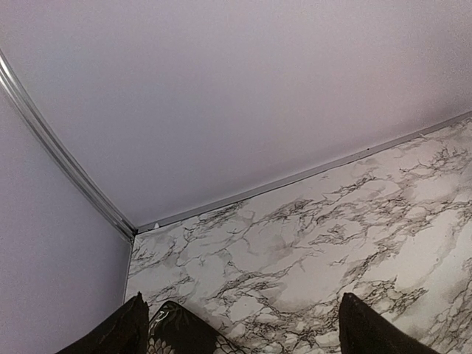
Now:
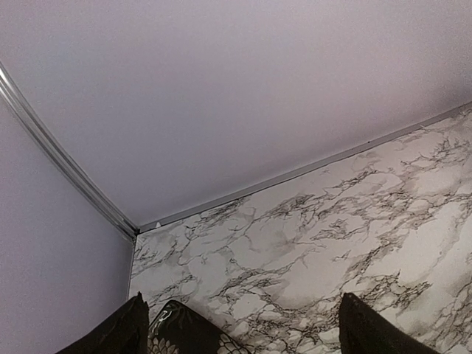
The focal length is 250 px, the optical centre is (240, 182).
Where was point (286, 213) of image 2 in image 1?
[285, 217]
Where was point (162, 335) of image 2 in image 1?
[158, 336]
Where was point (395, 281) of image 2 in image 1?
[392, 286]
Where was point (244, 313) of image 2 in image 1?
[241, 315]
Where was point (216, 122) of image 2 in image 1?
[218, 125]
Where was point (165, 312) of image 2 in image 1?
[162, 312]
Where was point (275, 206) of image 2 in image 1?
[274, 210]
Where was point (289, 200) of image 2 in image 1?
[288, 204]
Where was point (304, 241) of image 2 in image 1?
[302, 245]
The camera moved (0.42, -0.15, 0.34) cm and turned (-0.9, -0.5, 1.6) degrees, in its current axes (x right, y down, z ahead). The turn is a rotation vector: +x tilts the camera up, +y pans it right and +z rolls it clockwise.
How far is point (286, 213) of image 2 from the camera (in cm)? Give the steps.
In image 1: (285, 217)
Lens distortion: small
Corrected for the turn = (285, 217) rotated by (0.9, 0.5, -1.6) degrees = (288, 212)
Disparity in x = 288 - 286 = 2 px, too small to triangulate
Estimated depth ~ 47.5 cm
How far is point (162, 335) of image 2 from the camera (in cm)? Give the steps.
In image 1: (158, 336)
Lens distortion: too large to triangulate
Estimated depth ~ 36.4 cm
